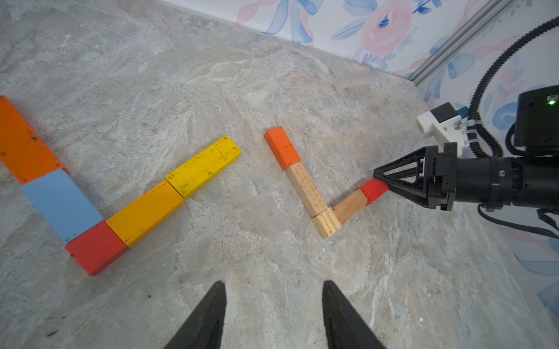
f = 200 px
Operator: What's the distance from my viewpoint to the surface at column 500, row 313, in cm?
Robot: 34.9
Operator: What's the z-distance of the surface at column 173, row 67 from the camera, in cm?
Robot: 28.7
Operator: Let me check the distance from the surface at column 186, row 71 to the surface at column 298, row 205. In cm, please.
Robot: 25.0
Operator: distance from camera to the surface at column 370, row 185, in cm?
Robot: 32.8
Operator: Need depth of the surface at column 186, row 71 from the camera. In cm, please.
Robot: 29.4
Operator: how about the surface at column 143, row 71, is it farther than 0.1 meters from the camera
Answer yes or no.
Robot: yes
